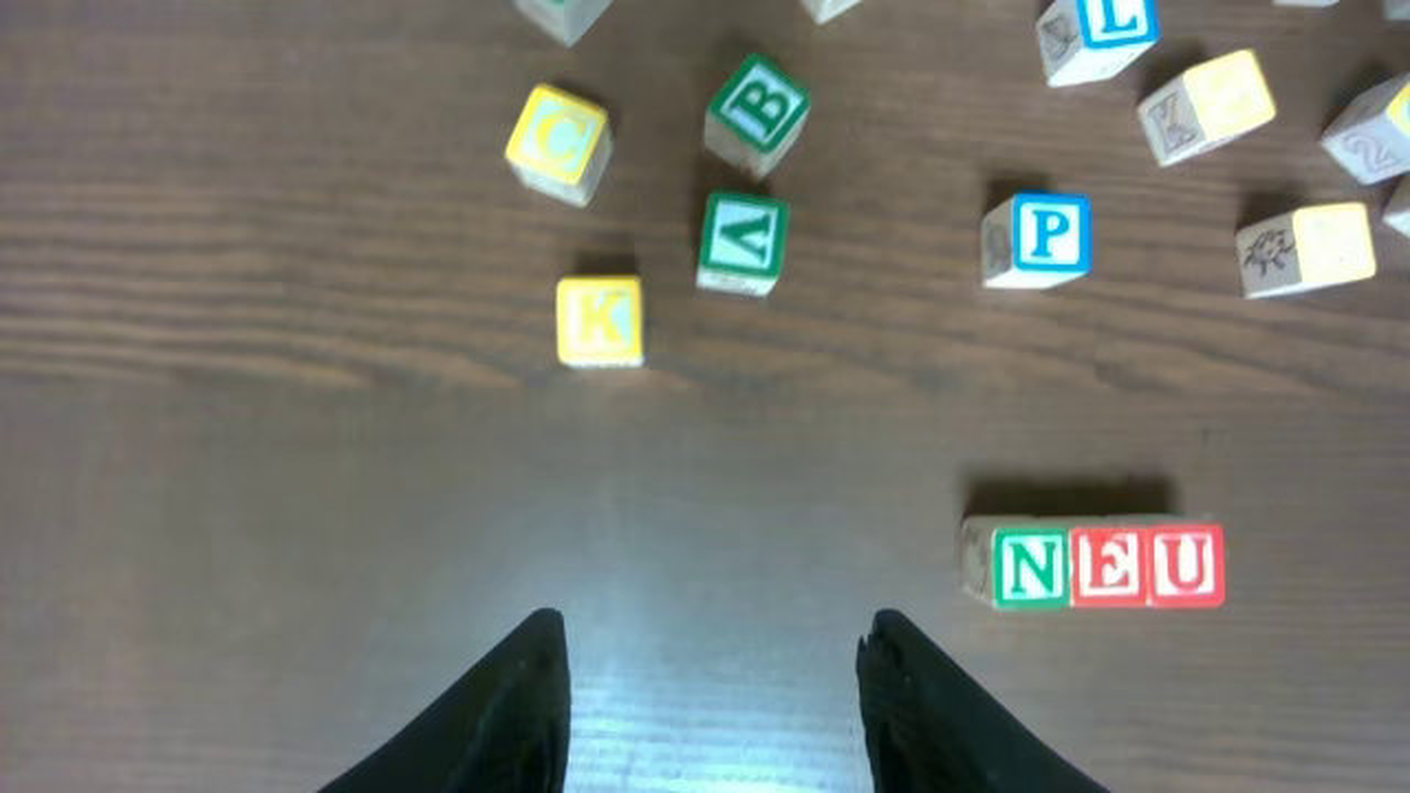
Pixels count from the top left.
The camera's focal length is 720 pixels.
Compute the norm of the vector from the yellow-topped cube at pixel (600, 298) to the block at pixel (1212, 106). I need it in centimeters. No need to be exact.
roughly 25 cm
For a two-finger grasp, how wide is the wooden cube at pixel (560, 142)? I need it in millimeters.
Best guess: 37 mm.
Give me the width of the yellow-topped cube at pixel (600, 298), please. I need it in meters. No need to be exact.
I'd put it at 0.03 m.
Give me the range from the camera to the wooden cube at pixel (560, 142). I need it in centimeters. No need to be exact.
Roughly 27 cm from the viewpoint.
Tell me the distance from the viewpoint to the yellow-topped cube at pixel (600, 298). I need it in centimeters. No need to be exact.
26 cm from the camera.
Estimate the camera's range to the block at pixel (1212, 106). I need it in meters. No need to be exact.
Maybe 0.28 m.
